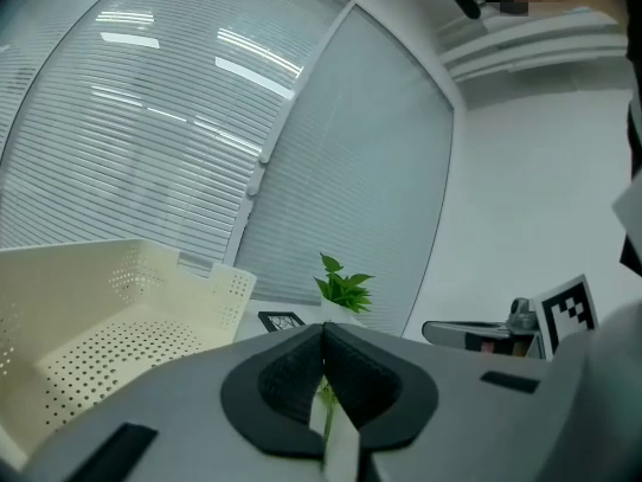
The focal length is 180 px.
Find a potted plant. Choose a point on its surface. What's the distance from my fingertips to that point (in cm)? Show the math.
Where the fingertips would meet: pixel (336, 324), depth ≈ 11.0 cm
Potted plant: pixel (344, 294), depth ≈ 49.4 cm
Ahead = object depth − fingertip depth = 49.4 − 11.0 = 38.4 cm
Right of the fingertips ≈ 4.9 cm
Down from the fingertips ≈ 9.6 cm
Straight-line distance = √(ahead² + right² + down²) = √(38.4² + 4.9² + 9.6²) = 39.9 cm
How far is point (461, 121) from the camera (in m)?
1.135
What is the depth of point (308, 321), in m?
0.514
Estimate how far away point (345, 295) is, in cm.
48.9
